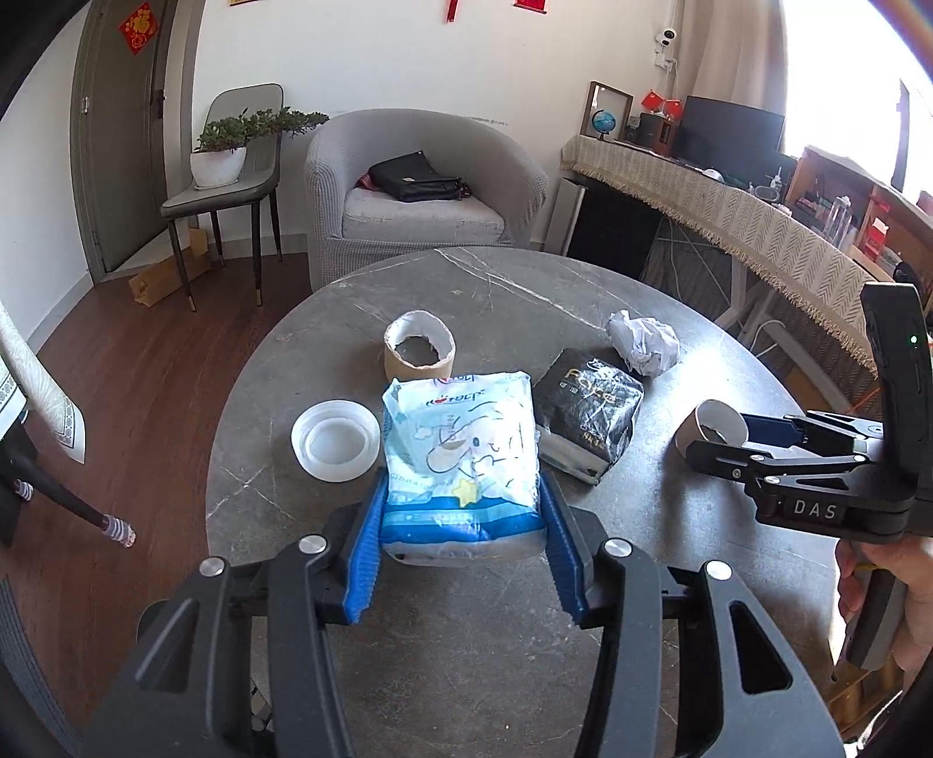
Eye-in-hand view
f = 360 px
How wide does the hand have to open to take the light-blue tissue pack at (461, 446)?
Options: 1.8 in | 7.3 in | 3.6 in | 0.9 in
1.8 in
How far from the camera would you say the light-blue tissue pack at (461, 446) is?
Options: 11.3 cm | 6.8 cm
11.3 cm
